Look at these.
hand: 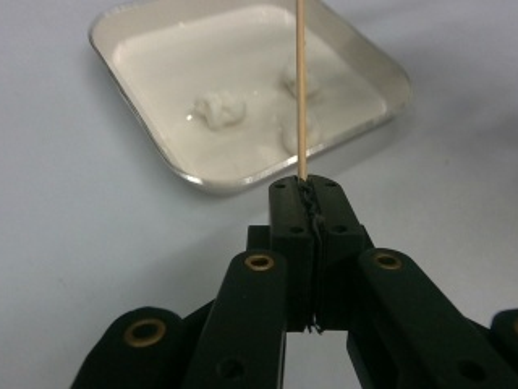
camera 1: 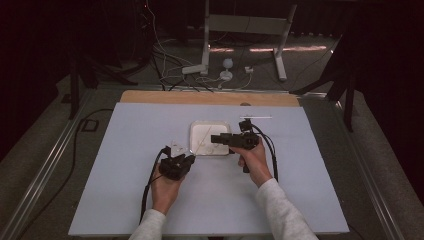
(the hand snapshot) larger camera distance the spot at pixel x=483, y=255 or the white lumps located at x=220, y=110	the white lumps located at x=220, y=110
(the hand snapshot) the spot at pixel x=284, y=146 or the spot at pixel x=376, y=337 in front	the spot at pixel x=376, y=337
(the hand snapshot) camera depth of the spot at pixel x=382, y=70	215 mm
